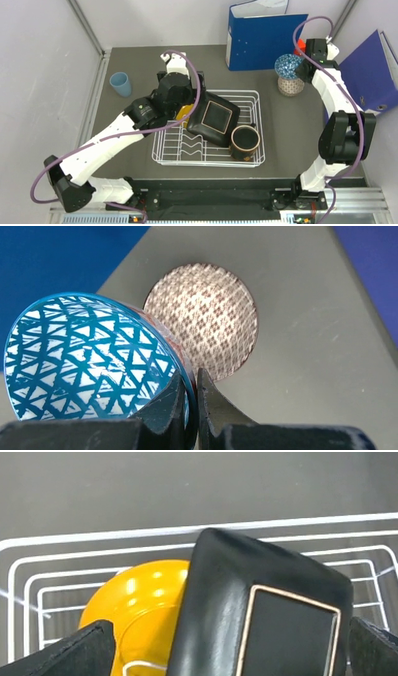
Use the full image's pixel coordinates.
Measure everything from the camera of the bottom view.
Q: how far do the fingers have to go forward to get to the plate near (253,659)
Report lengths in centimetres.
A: 7.5
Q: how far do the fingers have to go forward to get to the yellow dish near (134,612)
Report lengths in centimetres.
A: 10.4
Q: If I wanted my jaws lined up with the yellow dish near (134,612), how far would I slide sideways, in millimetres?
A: 76 to the left
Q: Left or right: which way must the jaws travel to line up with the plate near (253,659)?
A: right
